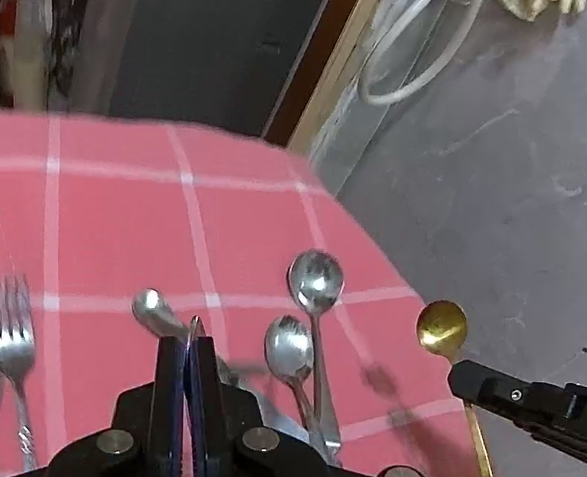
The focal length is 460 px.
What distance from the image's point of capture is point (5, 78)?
1.283 metres

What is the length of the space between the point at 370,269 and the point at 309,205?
0.243 ft

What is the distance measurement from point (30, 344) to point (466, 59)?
796 millimetres

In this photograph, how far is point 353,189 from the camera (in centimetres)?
100.9

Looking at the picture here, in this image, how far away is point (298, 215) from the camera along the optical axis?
37.5 cm

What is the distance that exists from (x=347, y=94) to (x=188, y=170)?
591mm

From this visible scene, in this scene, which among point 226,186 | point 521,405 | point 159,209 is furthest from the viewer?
point 226,186

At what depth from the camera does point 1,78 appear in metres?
1.280

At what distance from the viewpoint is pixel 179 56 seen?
103.9 centimetres

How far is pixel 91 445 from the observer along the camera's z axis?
0.069 meters

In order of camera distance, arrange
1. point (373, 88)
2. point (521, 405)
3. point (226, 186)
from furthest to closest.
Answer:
1. point (373, 88)
2. point (226, 186)
3. point (521, 405)

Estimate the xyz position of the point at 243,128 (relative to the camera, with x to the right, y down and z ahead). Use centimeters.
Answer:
(-14.0, -32.1, 131.5)

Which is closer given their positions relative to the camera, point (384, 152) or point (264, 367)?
point (264, 367)

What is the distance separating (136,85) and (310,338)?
949 millimetres

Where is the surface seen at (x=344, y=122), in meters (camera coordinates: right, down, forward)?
(0.108, -0.230, 0.905)

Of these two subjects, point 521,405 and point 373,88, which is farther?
point 373,88

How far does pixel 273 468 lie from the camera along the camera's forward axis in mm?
73

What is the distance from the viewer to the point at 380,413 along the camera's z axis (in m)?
0.279

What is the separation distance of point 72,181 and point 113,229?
48 millimetres

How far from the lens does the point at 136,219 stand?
0.299 m

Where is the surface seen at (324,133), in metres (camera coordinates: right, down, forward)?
(0.068, -0.210, 0.920)

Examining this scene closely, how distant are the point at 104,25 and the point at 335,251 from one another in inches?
41.60

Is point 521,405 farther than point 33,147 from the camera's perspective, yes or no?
No
